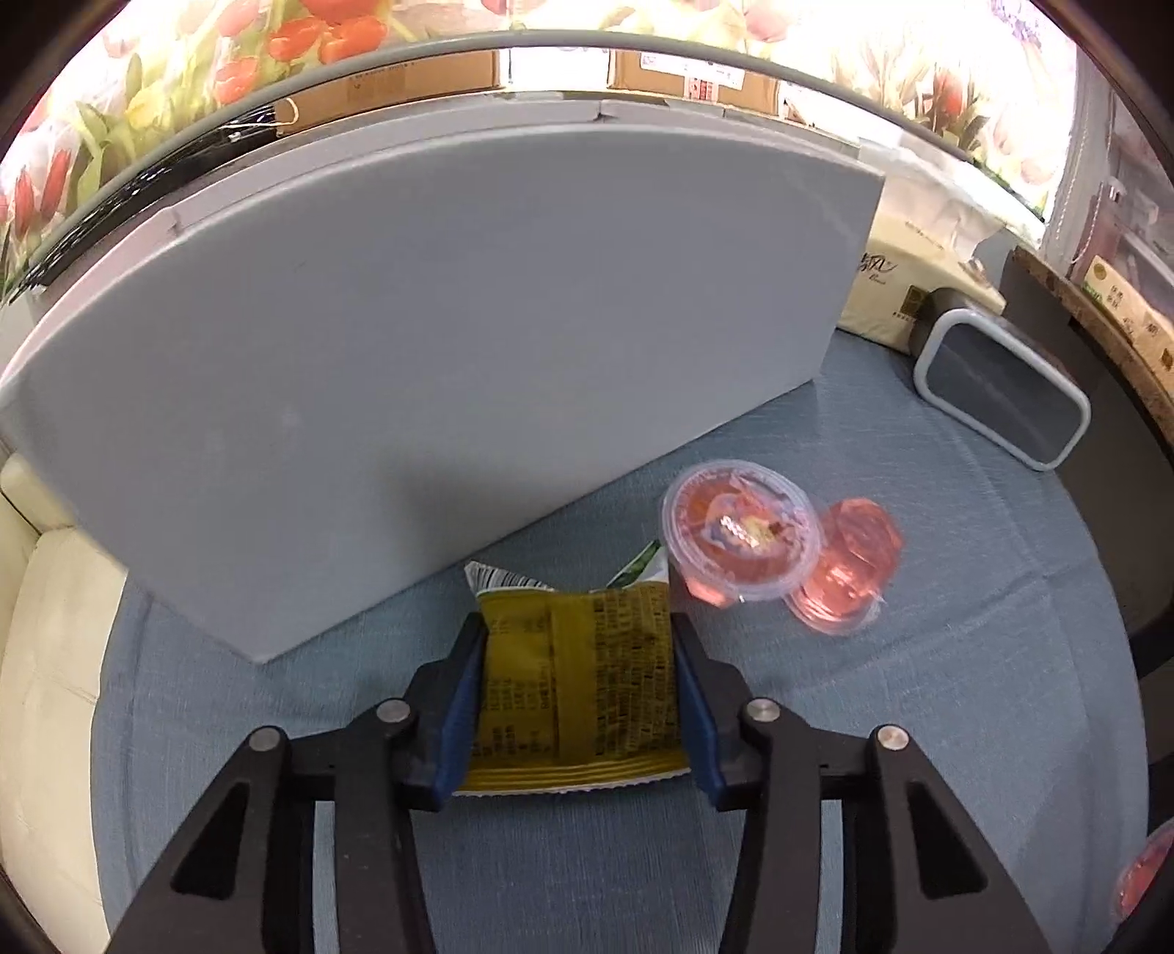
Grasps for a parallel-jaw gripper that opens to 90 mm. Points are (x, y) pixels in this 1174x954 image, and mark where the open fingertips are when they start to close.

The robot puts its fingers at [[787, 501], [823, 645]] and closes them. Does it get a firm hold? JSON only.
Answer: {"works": true}

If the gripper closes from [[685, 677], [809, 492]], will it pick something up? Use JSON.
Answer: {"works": true}

